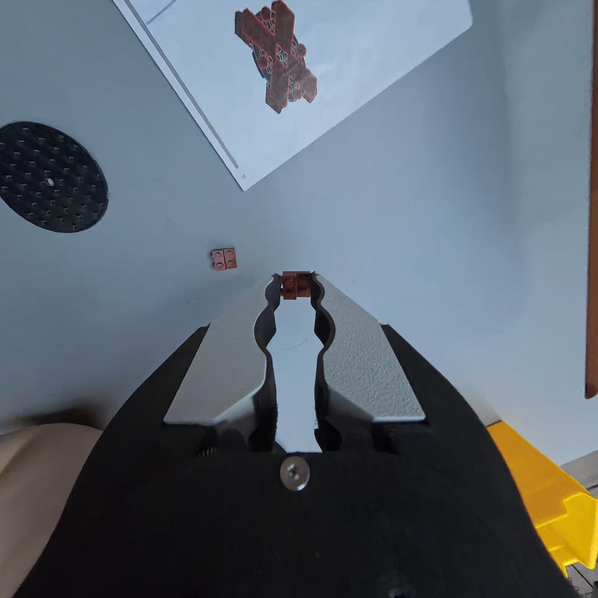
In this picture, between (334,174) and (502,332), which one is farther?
(502,332)

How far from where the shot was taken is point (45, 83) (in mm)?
143

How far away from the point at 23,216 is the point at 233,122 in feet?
0.50

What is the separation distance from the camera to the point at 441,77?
0.17m

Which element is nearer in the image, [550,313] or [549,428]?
[550,313]

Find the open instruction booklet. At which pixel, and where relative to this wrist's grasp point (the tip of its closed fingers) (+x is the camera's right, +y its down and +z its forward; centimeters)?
[323,64], offset (1.7, -13.3, 0.4)

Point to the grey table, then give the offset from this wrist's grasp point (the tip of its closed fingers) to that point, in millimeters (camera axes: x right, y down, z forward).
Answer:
[420,226], offset (104, -47, 57)

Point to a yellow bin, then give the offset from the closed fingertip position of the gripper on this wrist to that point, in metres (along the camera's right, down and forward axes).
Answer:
[550, 505], offset (0.257, 0.223, 0.102)

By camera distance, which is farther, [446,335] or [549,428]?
[549,428]

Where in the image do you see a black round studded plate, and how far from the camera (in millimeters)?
(48, 177), 161 millimeters

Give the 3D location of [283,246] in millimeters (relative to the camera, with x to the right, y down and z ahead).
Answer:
(-13, -42, 202)

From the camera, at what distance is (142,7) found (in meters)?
0.14

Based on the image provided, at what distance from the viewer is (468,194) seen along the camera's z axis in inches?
8.05

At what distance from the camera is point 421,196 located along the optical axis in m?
0.20

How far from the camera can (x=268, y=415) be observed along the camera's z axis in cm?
7.8

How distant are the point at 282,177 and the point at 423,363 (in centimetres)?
15.7

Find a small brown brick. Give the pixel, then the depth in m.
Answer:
[296,285], 0.149 m

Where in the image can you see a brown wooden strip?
[592,194]

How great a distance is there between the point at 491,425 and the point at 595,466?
3145 mm

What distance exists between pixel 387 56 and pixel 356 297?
169mm

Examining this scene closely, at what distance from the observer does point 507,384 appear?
31.3 cm

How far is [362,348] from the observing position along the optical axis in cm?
8.5

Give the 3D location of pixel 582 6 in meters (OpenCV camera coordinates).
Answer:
(0.183, -0.189, 0.162)
